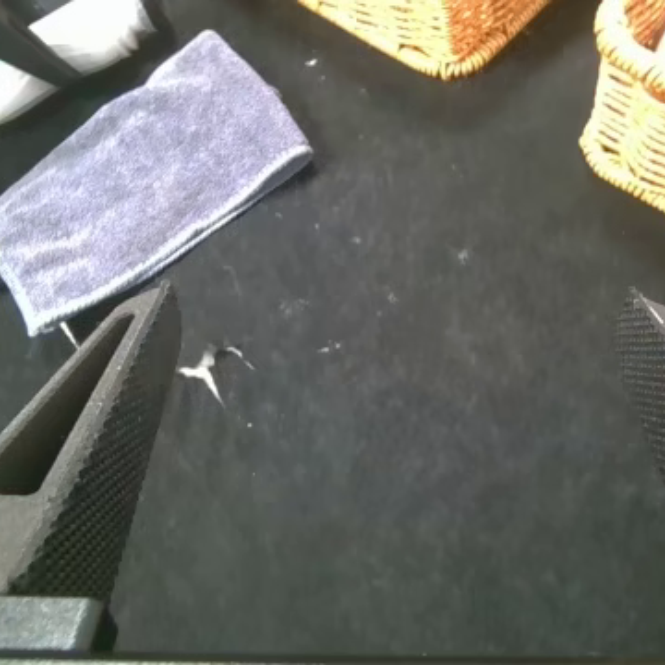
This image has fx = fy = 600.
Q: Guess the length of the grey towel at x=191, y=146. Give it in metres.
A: 0.170 metres end to end.
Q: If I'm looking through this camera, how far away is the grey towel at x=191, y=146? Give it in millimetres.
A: Somewhere near 314 millimetres.
